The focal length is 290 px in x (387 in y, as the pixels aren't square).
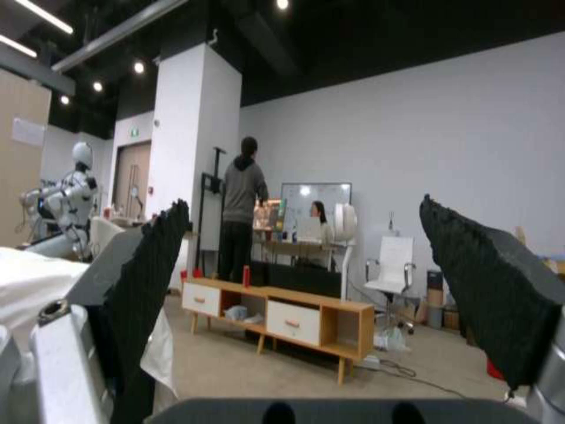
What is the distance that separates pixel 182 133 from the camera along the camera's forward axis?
4.503 meters

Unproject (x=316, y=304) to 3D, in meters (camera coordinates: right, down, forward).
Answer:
(0.226, 0.493, 1.954)

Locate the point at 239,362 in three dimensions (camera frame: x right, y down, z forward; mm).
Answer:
(-311, 814, 1997)

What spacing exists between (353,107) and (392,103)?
0.640 metres

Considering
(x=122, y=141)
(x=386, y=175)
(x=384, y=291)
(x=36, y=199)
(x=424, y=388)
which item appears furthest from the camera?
(x=122, y=141)

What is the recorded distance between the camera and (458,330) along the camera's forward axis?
352.5 centimetres

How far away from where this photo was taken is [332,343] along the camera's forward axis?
194.9 cm

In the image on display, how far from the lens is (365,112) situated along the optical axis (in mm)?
4700

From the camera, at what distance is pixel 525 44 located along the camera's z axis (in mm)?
3658

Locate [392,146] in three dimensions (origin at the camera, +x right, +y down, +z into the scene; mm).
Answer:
(1690, -713, 4396)

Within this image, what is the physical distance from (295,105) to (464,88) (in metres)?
2.751

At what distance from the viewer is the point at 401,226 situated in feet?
13.736

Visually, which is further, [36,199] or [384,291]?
[384,291]

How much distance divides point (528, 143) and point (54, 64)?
8.422 metres

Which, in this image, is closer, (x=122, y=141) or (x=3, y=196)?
(x=3, y=196)

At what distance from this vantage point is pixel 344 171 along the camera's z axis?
4.772 m

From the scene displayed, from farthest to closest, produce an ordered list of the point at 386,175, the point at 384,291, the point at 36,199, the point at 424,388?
the point at 386,175
the point at 384,291
the point at 36,199
the point at 424,388

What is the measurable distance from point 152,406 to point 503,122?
4457 mm

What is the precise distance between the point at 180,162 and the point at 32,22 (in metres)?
3.431

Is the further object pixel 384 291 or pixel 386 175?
pixel 386 175

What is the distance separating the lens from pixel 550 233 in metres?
3.250

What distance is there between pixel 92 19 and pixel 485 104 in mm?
6698

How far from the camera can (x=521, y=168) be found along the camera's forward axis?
3.482 m
